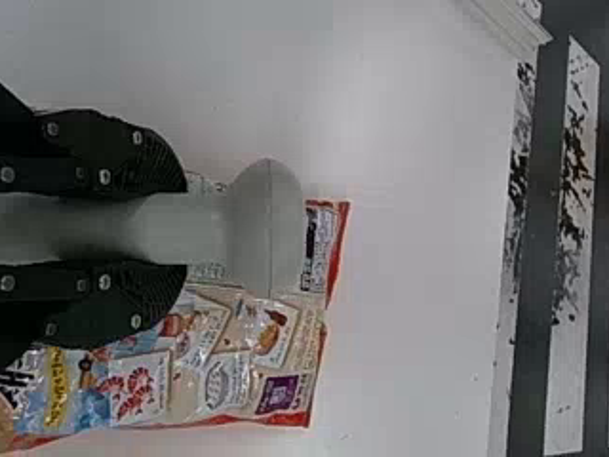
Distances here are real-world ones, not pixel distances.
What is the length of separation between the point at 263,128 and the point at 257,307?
5.80 inches

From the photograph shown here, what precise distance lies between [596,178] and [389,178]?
8.515 feet

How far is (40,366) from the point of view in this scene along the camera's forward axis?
0.194 metres

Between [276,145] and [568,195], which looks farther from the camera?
[568,195]

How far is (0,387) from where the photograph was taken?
7.44 inches

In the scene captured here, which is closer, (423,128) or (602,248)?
(423,128)

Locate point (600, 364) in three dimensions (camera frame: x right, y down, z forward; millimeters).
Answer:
(1685, 775, 2285)

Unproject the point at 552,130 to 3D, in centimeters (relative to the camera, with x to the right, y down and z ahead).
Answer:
(130.7, -51.7, 211.9)

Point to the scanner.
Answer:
(265, 229)

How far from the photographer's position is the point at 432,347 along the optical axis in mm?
419

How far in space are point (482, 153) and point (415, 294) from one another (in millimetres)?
201

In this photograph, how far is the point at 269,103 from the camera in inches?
13.01

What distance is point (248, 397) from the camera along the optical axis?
0.254 m

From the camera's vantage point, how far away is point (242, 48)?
320 millimetres

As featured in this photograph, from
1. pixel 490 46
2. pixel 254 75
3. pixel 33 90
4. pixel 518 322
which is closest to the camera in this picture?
pixel 33 90

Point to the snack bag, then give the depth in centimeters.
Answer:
[193,372], 23.1 centimeters

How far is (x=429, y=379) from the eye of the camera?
0.413 meters

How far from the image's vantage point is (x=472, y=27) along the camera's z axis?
48.8 centimetres

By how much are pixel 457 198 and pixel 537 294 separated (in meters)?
1.813
